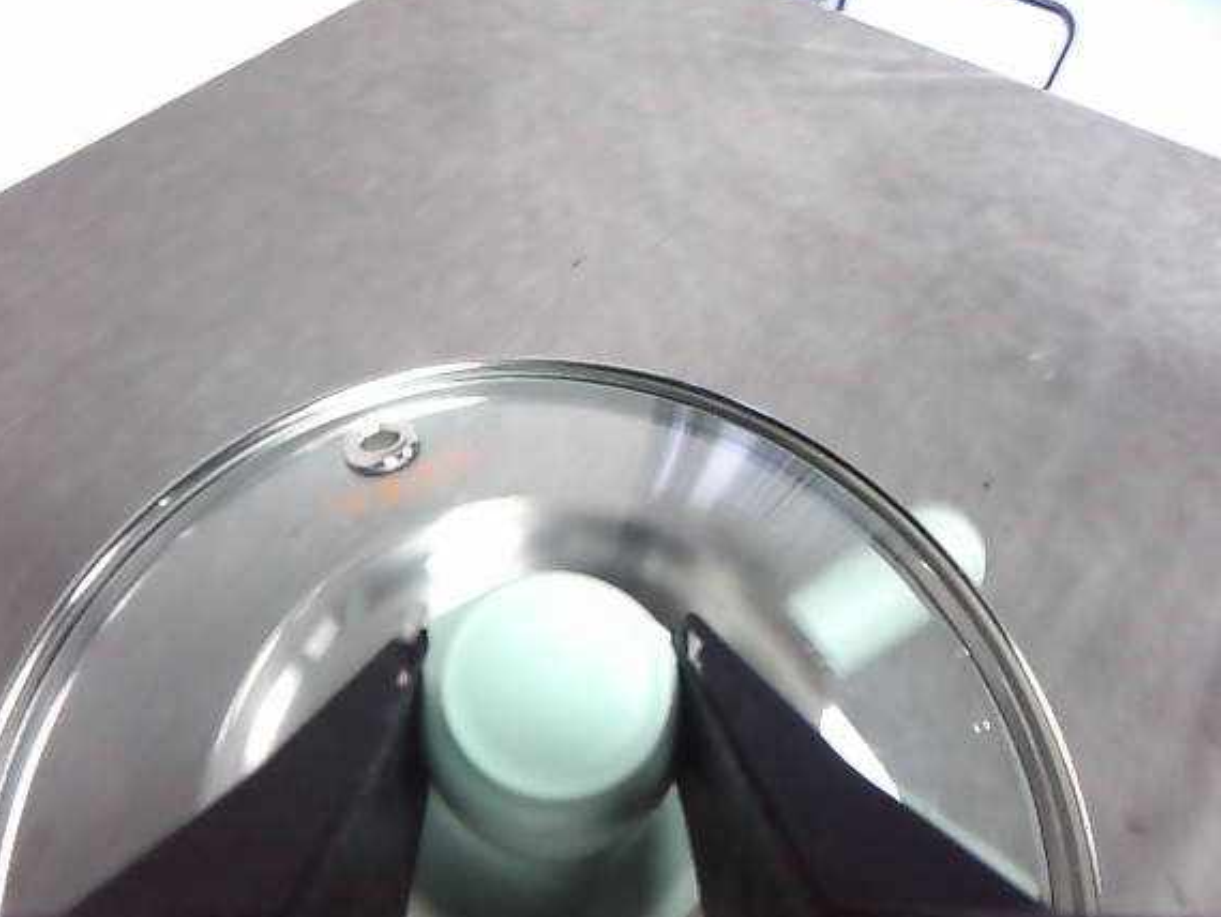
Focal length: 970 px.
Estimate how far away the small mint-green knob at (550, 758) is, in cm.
10.6
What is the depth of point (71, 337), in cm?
48.8
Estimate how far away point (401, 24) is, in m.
0.700
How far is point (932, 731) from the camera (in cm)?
15.9
